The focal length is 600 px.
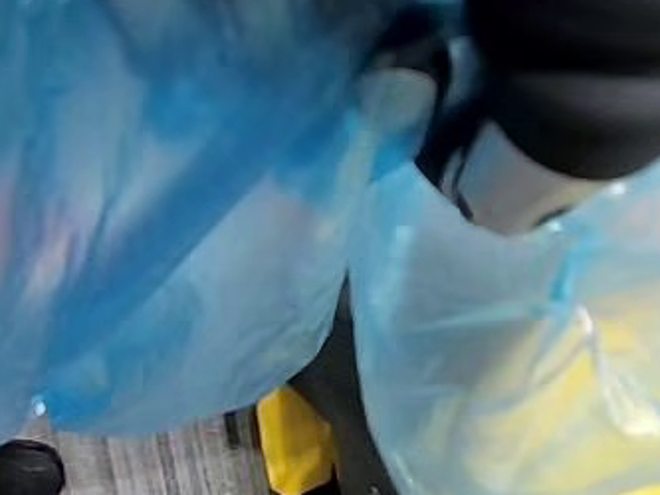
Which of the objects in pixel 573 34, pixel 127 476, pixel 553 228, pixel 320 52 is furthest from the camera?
pixel 127 476

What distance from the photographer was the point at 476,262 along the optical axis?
0.141 m

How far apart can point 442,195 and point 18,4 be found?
7.8 cm

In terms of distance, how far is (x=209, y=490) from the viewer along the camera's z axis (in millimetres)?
705

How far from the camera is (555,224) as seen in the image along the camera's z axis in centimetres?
12.3

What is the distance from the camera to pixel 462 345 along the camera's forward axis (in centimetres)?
17.7

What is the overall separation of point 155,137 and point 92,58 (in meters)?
0.016

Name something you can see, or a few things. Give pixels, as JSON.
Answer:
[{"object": "blue bag", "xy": [593, 319]}]

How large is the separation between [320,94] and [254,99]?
0.011m

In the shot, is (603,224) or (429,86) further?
(603,224)

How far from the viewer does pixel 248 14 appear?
86 mm

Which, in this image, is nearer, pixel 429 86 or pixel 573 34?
pixel 573 34

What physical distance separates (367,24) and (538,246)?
0.233 ft

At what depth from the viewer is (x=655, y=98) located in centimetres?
6.2

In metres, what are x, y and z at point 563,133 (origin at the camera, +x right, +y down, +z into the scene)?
(0.029, -0.014, 0.071)

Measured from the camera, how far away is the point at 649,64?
0.193ft

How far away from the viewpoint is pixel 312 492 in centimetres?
69.7

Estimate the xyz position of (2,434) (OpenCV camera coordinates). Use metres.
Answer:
(-0.087, 0.049, 0.170)
